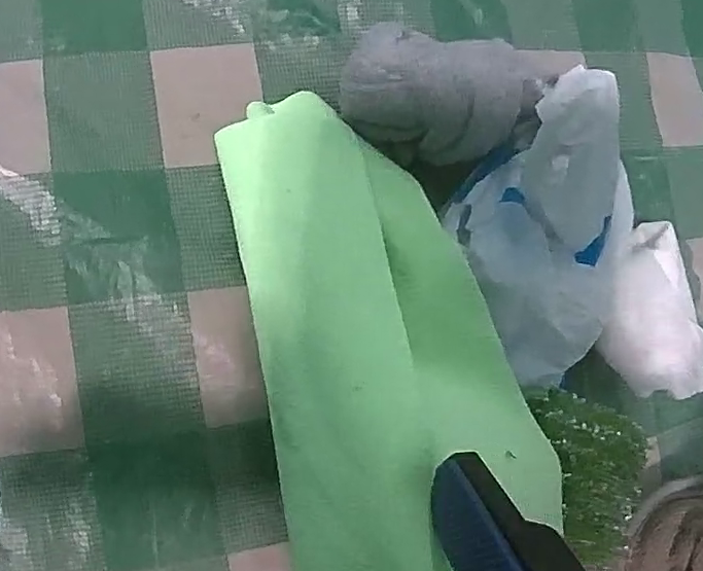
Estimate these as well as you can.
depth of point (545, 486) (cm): 14.2
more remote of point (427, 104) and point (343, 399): point (427, 104)
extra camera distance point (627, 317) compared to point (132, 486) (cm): 3.3
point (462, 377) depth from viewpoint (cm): 14.2
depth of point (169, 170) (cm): 15.9
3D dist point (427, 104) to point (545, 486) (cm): 9.6
